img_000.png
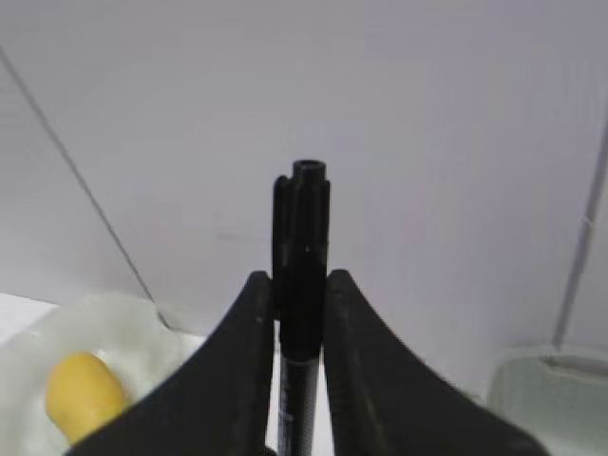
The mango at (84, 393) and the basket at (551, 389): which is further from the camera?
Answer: mango
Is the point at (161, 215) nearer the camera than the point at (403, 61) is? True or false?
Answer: false
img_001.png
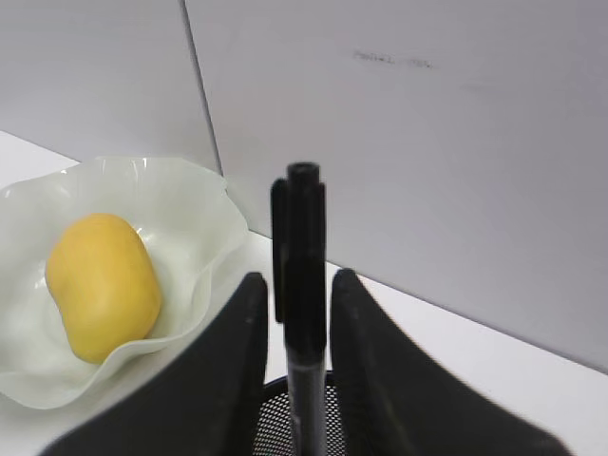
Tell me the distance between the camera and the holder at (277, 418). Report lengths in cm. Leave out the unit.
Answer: 20.5
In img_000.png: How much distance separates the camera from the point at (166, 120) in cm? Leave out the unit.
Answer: 33.1
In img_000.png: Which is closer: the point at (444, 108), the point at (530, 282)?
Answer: point at (444, 108)
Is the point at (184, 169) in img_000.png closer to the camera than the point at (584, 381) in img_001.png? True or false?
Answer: false
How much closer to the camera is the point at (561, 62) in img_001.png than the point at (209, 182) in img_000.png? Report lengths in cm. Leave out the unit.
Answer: 16.7
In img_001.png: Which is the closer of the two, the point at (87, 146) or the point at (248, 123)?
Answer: point at (248, 123)
